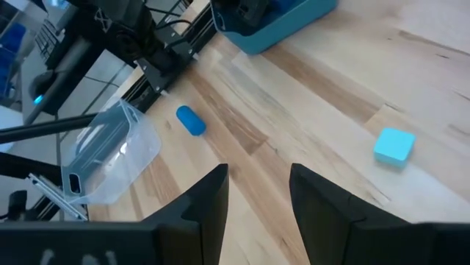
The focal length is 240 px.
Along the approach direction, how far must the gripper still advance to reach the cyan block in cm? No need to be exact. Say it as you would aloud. Twelve centimetres.
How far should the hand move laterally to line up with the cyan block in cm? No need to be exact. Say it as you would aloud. Right by fifteen centimetres.
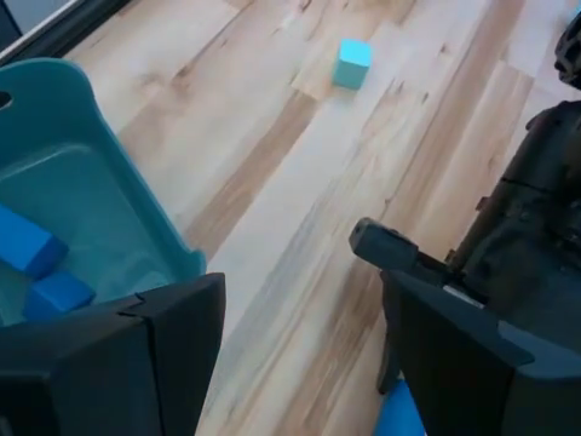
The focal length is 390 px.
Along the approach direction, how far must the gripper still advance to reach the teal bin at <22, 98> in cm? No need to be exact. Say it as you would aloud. Nineteen centimetres.
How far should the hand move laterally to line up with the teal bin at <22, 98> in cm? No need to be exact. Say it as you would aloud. Left by eighteen centimetres.
